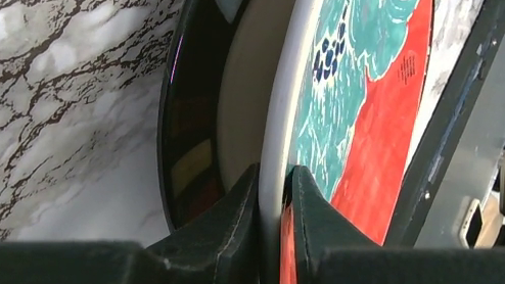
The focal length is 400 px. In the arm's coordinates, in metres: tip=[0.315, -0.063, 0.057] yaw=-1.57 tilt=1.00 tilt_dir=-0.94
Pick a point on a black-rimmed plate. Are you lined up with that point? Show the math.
Black-rimmed plate: at (234, 94)
Where the gripper would land if lowered straight down: (234, 158)
Error right in the image ≈ 0.001 m
Error up in the image ≈ 0.027 m
Image right, in the arm's axes = (cos(yaw), sin(yaw)) = (cos(-1.57), sin(-1.57)) = (0.001, -1.000)
Image up, in the arm's axes = (-sin(yaw), cos(yaw)) = (1.000, 0.001)
Move = error right · image right + error up · image up = 0.001 · (0.001, -1.000) + 0.027 · (1.000, 0.001) = (0.027, -0.001) m
Target = tip + move = (0.315, -0.063) + (0.027, -0.001) = (0.342, -0.064) m
Distance to move = √(0.027² + (-0.001)²) = 0.027 m
Lined up (within 0.02 m)? 0.027 ≥ 0.02, so no
